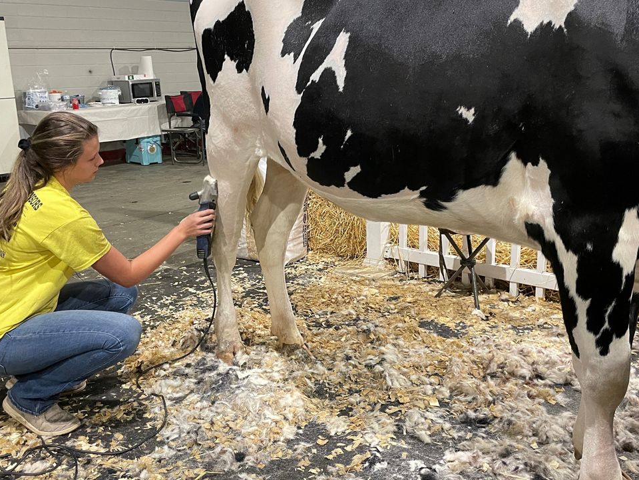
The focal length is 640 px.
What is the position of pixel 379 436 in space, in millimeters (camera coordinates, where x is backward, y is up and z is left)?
(-2404, -739, -227)

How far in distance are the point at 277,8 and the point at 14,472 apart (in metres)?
1.93

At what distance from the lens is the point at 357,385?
9.24ft

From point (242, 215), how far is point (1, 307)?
3.67ft

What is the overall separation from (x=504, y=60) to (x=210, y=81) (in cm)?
147

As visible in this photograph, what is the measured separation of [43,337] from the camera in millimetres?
2352

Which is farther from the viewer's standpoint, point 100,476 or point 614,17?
point 100,476

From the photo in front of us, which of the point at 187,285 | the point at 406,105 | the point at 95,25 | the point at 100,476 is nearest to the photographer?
the point at 406,105

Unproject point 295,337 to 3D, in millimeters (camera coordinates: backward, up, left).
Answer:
(-3185, -487, 122)

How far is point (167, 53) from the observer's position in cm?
1189

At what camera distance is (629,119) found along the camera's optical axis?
1575mm

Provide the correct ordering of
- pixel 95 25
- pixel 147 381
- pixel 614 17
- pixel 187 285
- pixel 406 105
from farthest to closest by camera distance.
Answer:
pixel 95 25
pixel 187 285
pixel 147 381
pixel 406 105
pixel 614 17

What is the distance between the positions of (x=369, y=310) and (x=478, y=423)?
131 centimetres

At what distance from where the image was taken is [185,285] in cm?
435

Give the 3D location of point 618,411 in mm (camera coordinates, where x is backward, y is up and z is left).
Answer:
(-2489, -667, -1164)

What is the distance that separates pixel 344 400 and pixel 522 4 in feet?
5.55

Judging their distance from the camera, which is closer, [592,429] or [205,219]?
[592,429]

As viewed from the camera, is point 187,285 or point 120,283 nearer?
point 120,283

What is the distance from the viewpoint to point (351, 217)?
4.83 meters

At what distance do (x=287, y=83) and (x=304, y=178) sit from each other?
375 mm

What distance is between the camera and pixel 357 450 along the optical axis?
7.65ft

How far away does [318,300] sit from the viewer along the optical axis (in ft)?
12.7

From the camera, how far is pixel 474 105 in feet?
5.83
